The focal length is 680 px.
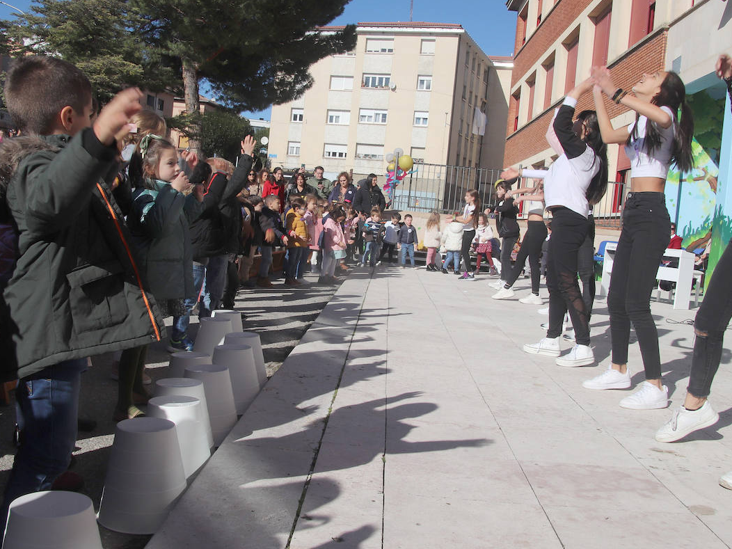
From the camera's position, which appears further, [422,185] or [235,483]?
[422,185]

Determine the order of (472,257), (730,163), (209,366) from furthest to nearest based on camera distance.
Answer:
1. (472,257)
2. (730,163)
3. (209,366)

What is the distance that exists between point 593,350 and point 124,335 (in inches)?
200

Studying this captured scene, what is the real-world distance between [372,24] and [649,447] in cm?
5319

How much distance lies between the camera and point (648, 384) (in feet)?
14.4

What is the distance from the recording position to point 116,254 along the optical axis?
2343 millimetres

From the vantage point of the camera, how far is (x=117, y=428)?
2758mm

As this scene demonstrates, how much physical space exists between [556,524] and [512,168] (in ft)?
17.6

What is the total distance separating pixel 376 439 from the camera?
11.5 feet

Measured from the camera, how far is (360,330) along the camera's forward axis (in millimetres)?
6755

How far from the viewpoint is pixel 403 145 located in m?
52.5

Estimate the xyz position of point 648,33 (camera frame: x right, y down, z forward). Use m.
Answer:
(5.81, -4.95, 14.00)

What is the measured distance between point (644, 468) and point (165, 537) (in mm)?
2266

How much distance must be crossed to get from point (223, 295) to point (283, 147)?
49035mm

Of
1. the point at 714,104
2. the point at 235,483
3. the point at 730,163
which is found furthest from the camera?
the point at 714,104

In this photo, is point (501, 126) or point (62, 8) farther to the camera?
point (501, 126)

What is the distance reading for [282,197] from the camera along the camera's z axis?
1372 centimetres

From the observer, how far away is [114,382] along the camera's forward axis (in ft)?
15.2

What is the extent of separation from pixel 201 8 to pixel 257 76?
445cm

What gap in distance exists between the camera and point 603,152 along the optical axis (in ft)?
18.4

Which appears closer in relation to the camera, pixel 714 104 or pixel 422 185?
pixel 714 104

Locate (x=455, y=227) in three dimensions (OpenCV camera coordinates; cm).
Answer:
(202, -106, 1539)

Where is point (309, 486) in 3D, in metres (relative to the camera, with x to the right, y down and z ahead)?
(-0.24, 0.89, 2.87)
